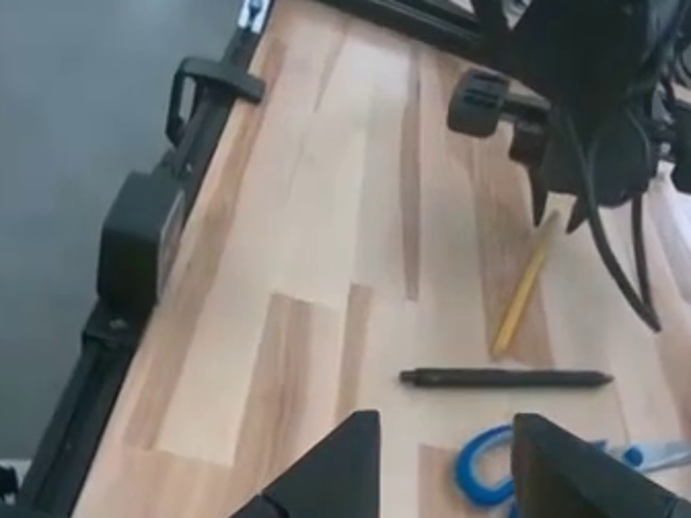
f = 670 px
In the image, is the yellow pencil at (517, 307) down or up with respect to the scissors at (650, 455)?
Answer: Up
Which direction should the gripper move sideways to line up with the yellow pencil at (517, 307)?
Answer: Right
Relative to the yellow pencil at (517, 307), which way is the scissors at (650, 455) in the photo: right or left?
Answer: Right
